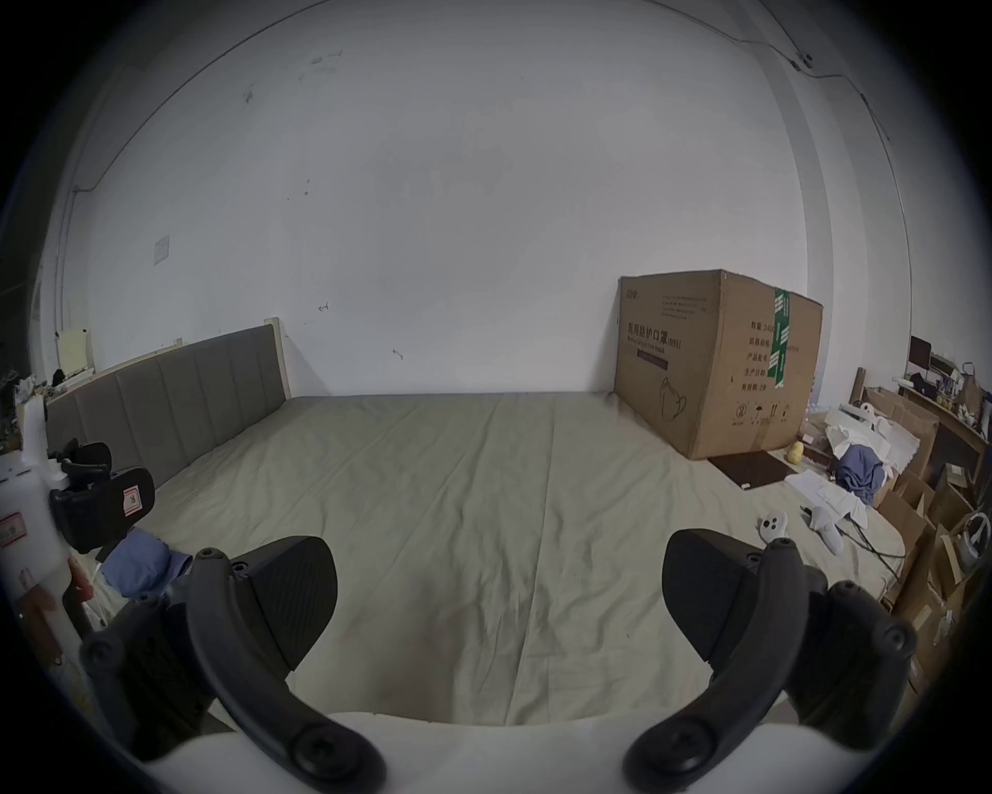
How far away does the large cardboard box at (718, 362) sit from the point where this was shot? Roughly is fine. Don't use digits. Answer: fifty-seven centimetres
